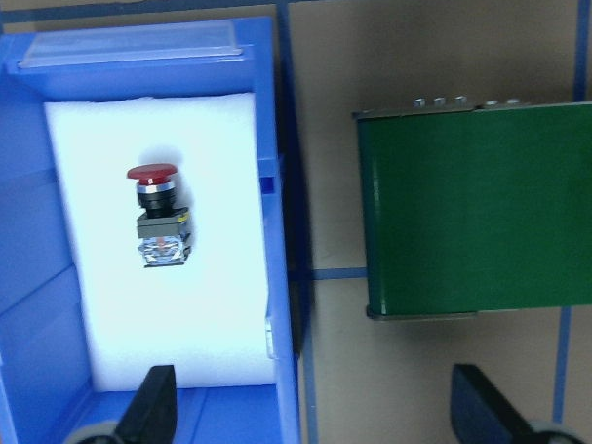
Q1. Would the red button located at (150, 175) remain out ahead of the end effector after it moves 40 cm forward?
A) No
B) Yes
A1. A

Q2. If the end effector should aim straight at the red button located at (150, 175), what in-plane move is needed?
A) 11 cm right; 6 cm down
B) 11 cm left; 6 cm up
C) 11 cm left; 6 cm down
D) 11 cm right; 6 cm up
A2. B

